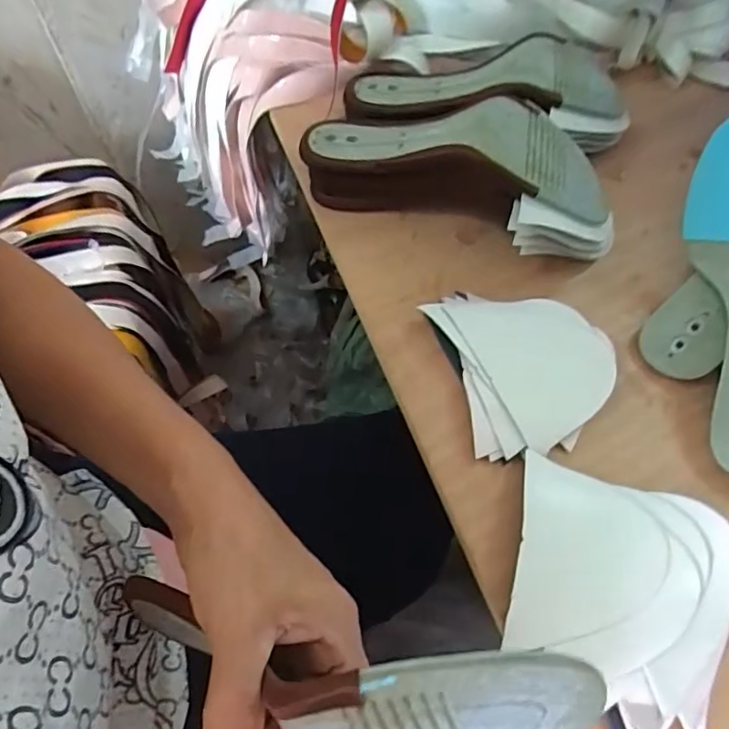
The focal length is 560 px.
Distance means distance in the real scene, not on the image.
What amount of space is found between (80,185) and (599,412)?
659 mm

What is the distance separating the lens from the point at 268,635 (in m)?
0.221

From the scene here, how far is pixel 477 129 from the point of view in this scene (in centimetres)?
39.7

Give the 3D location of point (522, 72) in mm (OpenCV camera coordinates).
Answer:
(122, -225, 436)

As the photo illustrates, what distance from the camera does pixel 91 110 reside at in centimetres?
84.0

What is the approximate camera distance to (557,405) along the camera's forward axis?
370 mm

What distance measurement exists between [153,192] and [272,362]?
1.264 feet

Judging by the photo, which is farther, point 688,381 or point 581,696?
point 688,381

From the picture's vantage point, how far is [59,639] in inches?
8.38

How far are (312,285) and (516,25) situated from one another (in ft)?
2.484

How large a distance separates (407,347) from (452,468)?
9.3 centimetres

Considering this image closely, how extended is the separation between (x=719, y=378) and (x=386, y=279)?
242mm

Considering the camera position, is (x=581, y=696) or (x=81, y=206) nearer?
(x=581, y=696)

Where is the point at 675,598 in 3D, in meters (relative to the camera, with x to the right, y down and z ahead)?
(0.176, 0.132, 0.315)

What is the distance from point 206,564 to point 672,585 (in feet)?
0.855

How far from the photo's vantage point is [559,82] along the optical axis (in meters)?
0.438

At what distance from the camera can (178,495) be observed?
258 mm

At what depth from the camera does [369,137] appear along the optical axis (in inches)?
16.80

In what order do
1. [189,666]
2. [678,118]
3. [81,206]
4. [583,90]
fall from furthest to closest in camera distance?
[81,206] > [678,118] > [583,90] > [189,666]

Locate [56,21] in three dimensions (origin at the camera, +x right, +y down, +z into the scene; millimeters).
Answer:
(-400, -446, 728)

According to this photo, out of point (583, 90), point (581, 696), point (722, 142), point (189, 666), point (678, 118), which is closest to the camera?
point (581, 696)

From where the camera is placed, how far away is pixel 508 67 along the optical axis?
44.2 centimetres

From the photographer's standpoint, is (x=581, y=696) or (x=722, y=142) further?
(x=722, y=142)
